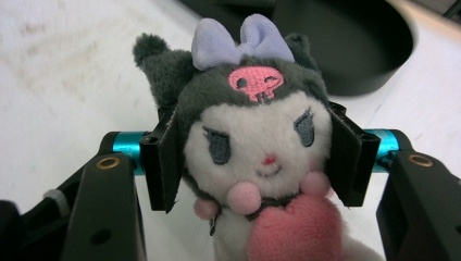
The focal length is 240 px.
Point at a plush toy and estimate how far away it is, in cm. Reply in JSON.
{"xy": [244, 89], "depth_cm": 8.7}
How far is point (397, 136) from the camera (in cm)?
8.2
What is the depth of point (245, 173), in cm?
8.3
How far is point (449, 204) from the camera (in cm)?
5.5
